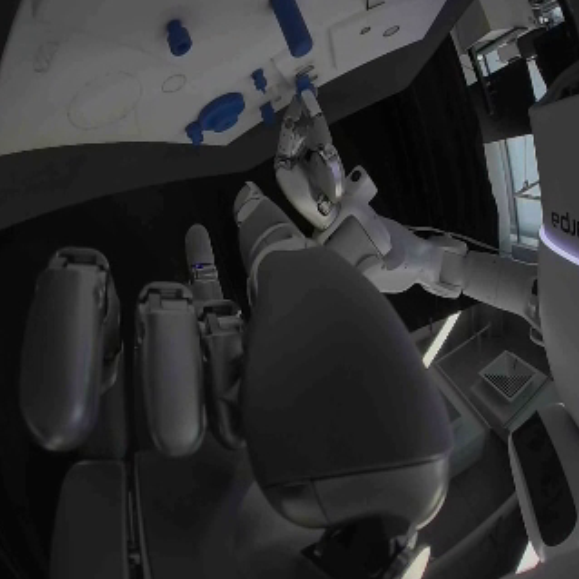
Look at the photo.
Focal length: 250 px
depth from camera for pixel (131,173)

29.3 cm

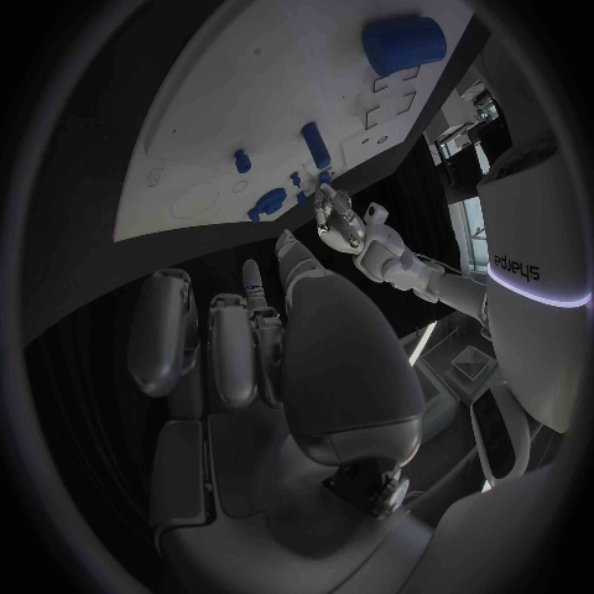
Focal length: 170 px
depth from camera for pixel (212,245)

35.7 cm

